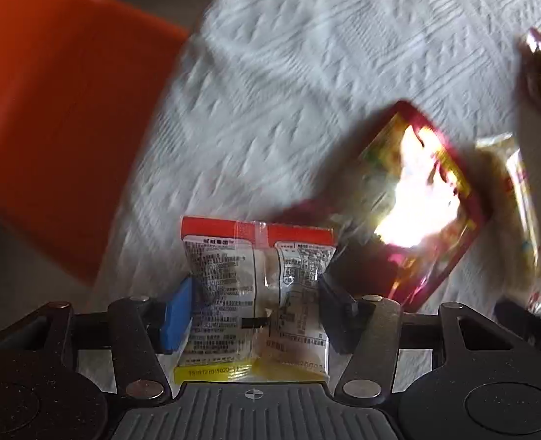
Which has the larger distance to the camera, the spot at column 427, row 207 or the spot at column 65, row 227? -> The spot at column 65, row 227.
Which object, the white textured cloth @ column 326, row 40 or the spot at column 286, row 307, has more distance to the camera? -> The white textured cloth @ column 326, row 40.
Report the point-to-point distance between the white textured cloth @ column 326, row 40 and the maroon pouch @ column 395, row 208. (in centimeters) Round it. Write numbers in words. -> Eleven centimetres.
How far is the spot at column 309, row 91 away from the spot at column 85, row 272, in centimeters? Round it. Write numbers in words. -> Thirty-three centimetres.
